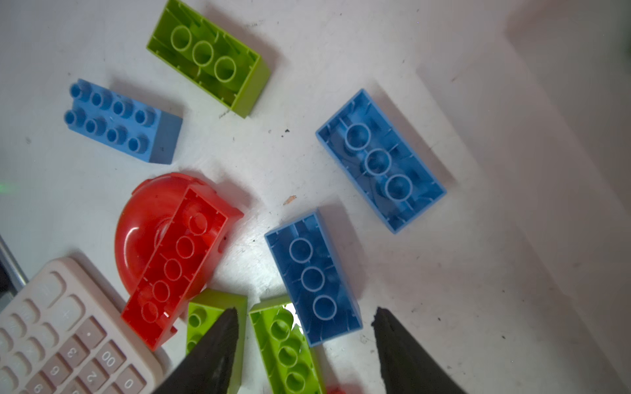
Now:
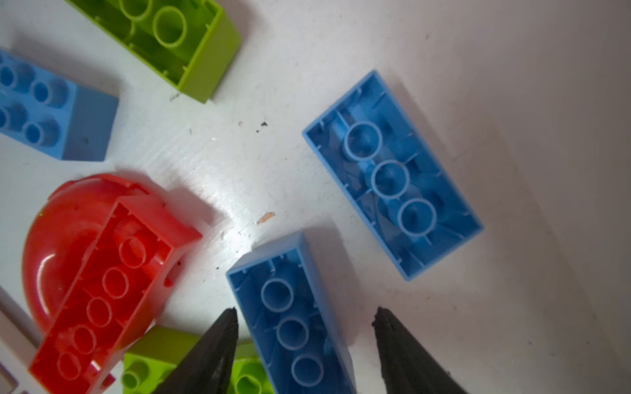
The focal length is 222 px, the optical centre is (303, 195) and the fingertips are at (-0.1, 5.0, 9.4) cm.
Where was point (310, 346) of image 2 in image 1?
[326, 289]
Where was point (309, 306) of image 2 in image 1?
[325, 260]
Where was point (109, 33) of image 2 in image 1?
[185, 76]
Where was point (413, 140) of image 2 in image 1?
[392, 134]
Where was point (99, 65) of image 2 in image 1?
[169, 96]
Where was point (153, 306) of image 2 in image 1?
[209, 267]
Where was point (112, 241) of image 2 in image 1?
[183, 217]
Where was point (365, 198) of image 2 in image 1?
[363, 179]
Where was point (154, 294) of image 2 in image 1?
[210, 258]
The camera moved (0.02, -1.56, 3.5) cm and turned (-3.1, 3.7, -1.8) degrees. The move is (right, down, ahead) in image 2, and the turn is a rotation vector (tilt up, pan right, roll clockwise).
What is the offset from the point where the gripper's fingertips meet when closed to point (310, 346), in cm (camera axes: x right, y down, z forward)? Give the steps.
In image 1: (326, 289)
Lens distortion: small
With the camera's turn undone = (326, 289) rotated by (3.1, -3.7, 1.8) degrees = (309, 275)
Parallax in y = 275 - 346 = -71 px
Pixels from centre = 275 - 195 = 80 px
Depth = (focal length * move down - pixels from centre * move ahead) / parallax = (222 * (-1.56) - 80 * 3.5) / (-71) = (-346.32 - 280) / (-71) = -626.32 / (-71) = 8.8 cm
Right of the camera ≈ 0.3 cm
Down from the camera ≈ 5.6 cm
Offset = (right, down, depth) - fingertips = (0.3, 5.6, 8.8) - (-0.1, 5.0, 9.4) = (0.4, 0.6, -0.6) cm
Is that point where the fingertips would close? yes
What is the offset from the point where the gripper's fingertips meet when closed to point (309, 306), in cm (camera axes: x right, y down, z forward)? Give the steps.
In image 1: (325, 260)
Lens distortion: small
With the camera's turn undone = (325, 260) rotated by (3.1, -3.7, 1.8) degrees = (309, 247)
Parallax in y = 247 - 306 = -59 px
Pixels from centre = 247 - 195 = 52 px
Depth = (focal length * move down - pixels from centre * move ahead) / parallax = (222 * (-1.56) - 52 * 3.5) / (-59) = (-346.32 - 182) / (-59) = -528.32 / (-59) = 9.0 cm
Right of the camera ≈ 0.3 cm
Down from the camera ≈ 4.2 cm
Offset = (right, down, depth) - fingertips = (0.3, 4.2, 9.0) - (-0.1, 5.0, 9.4) = (0.4, -0.8, -0.4) cm
Is that point where the fingertips would close? yes
